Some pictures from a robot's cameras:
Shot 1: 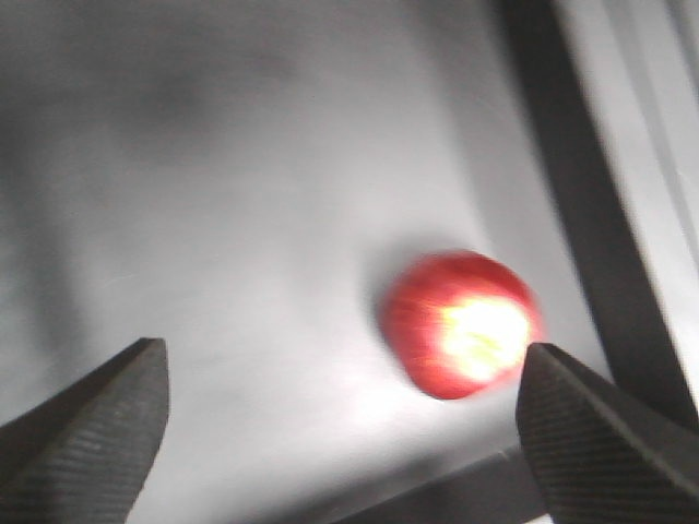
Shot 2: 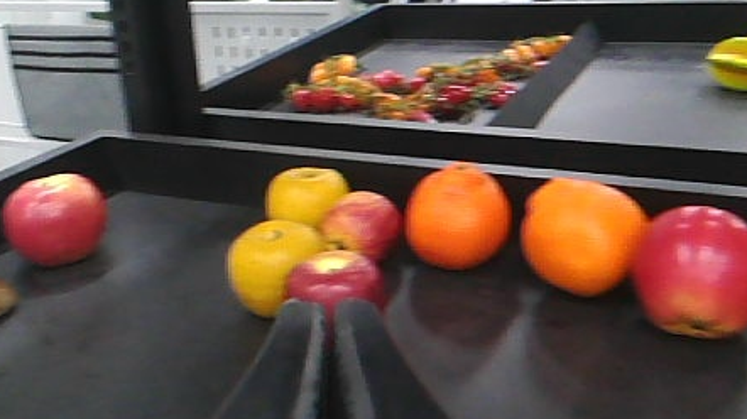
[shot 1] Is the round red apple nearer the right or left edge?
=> right
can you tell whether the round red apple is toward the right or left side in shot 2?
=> left
